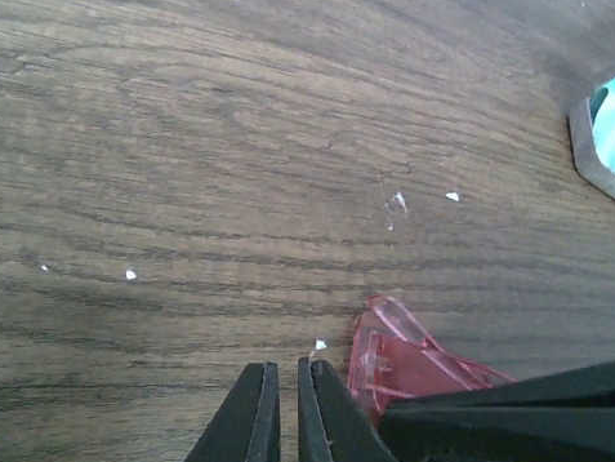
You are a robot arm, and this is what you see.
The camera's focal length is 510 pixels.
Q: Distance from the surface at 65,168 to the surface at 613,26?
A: 56.3 centimeters.
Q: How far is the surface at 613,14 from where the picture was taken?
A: 53.5 centimeters.
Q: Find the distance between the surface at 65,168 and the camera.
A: 15.8 centimeters.
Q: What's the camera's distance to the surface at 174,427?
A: 14.3 centimeters.
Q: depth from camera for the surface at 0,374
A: 12.6 centimeters.
